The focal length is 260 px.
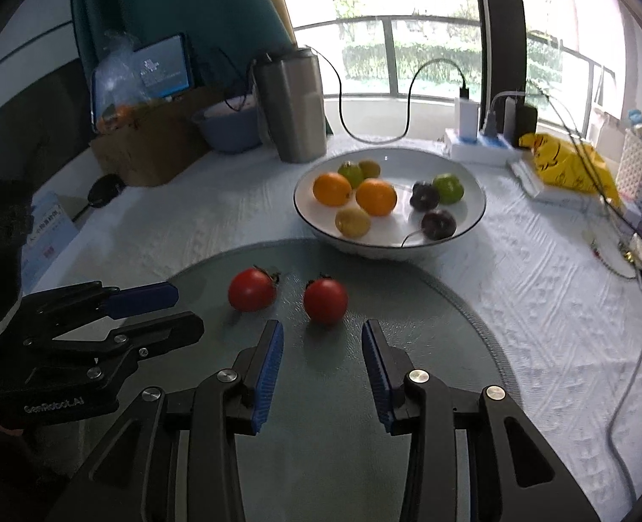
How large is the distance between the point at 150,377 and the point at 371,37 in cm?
198.2

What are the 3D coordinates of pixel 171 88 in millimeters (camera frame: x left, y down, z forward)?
(304, -348, 380)

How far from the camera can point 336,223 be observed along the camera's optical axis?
0.687ft

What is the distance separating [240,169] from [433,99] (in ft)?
5.609

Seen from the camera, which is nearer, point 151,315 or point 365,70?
point 151,315

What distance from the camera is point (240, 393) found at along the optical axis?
7.3cm

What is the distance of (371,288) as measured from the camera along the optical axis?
0.179 m

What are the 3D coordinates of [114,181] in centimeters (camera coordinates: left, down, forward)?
(42.9, -16.3, 39.8)

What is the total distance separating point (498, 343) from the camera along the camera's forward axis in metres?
0.128

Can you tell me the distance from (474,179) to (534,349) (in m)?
0.162

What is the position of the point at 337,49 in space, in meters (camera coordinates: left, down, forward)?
(-0.117, -1.495, 1.400)

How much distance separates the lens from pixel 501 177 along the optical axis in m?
0.258

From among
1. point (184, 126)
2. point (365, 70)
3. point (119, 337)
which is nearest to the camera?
point (119, 337)

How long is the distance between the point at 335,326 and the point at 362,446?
76mm

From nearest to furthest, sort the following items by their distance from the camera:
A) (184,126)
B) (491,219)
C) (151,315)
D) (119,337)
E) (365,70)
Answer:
1. (119,337)
2. (151,315)
3. (491,219)
4. (184,126)
5. (365,70)

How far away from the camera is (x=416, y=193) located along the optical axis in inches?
8.34

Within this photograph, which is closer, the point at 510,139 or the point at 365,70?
the point at 510,139

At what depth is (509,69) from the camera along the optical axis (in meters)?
0.241

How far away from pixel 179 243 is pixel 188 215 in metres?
0.055

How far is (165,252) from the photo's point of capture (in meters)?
0.250

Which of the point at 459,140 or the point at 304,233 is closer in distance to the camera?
the point at 304,233

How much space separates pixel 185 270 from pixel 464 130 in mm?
377

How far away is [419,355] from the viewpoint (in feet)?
0.450
